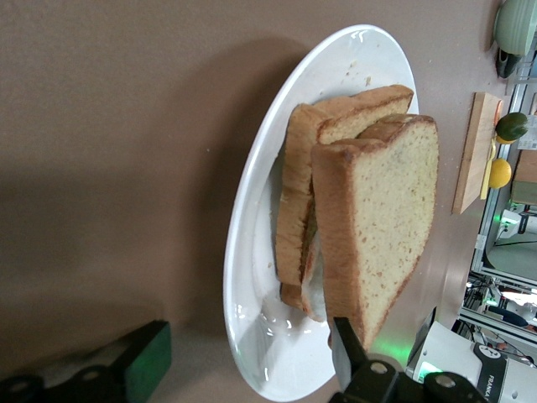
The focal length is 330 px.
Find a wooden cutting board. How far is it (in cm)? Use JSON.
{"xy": [487, 105], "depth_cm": 65.2}
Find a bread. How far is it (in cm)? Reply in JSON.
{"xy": [373, 180], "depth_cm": 15.3}
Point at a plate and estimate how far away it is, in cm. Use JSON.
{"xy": [282, 354], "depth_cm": 20.5}
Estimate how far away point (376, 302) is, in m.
0.179
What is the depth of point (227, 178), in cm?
15.6
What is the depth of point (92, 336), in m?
0.119
